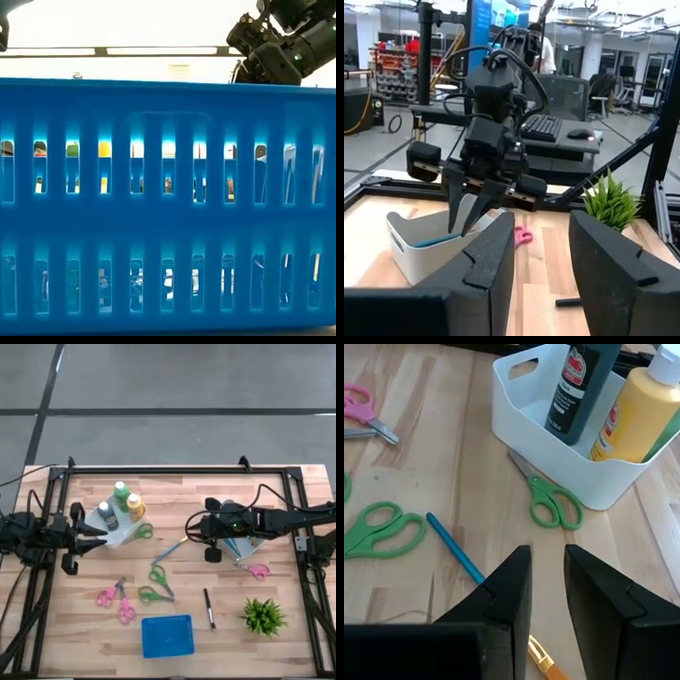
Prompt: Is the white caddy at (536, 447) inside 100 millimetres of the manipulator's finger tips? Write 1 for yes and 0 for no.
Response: 0

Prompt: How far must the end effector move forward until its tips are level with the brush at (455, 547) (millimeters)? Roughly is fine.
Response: 144 millimetres

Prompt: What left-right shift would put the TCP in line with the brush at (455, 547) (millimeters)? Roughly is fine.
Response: 71 millimetres to the left

